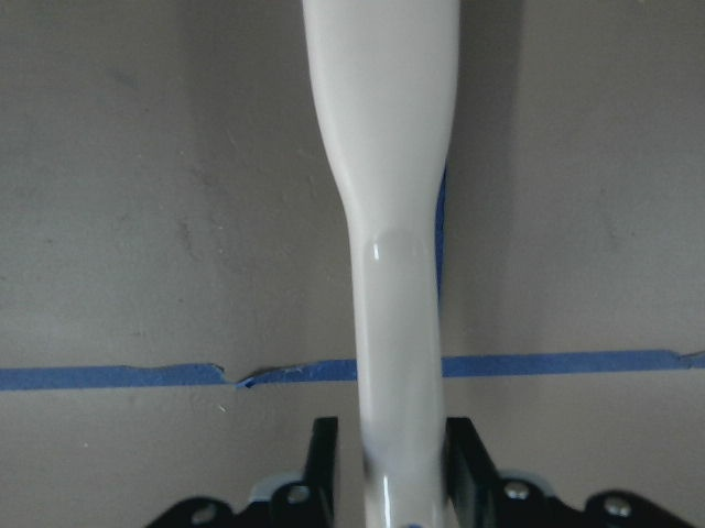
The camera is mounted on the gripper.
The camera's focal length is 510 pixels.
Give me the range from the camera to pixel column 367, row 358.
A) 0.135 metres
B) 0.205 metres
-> A)
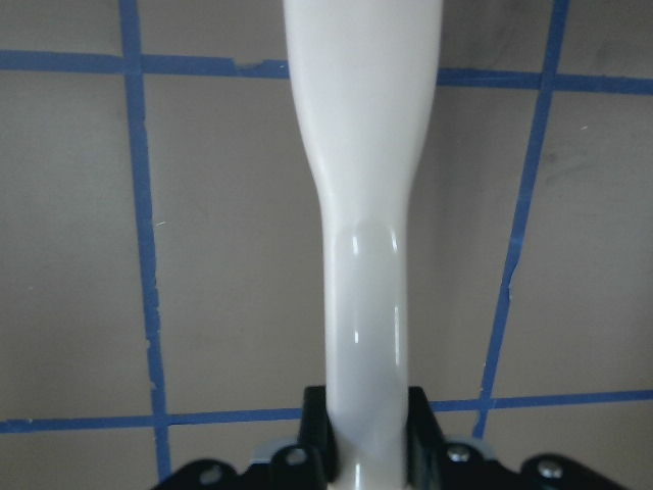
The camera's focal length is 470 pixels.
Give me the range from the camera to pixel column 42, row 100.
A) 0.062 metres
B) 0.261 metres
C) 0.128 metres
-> B)
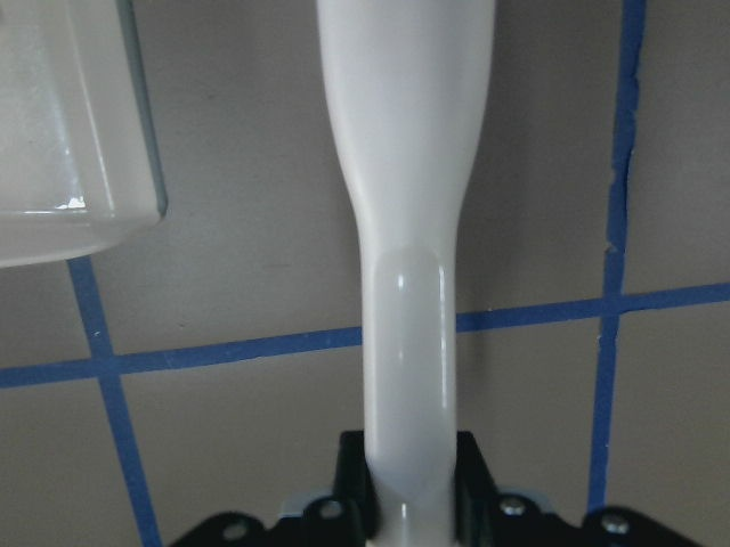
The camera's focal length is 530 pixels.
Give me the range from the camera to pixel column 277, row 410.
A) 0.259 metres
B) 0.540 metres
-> A)
